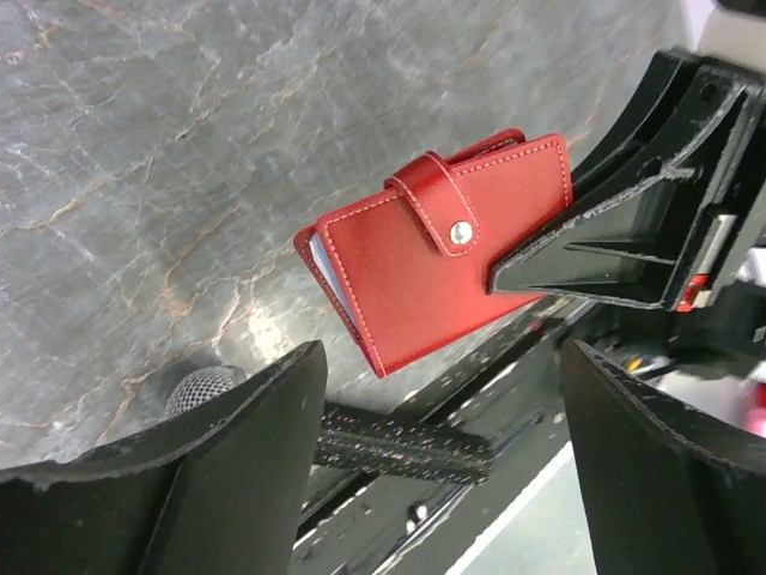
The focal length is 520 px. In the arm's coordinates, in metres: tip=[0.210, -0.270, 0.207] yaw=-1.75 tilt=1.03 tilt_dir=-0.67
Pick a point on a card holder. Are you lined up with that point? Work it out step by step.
Card holder: at (437, 258)
Spot straight below the gripper: (235, 315)
Offset right in the image: about 0.038 m
Offset up in the image: about 0.029 m
Image right, in the arm's axes = (cos(yaw), sin(yaw)) = (cos(-1.75), sin(-1.75)) = (-0.178, -0.984)
Image up, in the arm's axes = (-sin(yaw), cos(yaw)) = (0.984, -0.178)
Move = offset right * image right + offset up * image up = 0.038 * (-0.178, -0.984) + 0.029 * (0.984, -0.178) = (0.022, -0.043) m
New position = tip + move = (0.210, -0.270) + (0.022, -0.043) = (0.232, -0.313) m
Length of the move = sqrt(0.022^2 + (-0.043)^2) = 0.048 m
Lined up (within 0.02 m)? 0.048 >= 0.02, so no
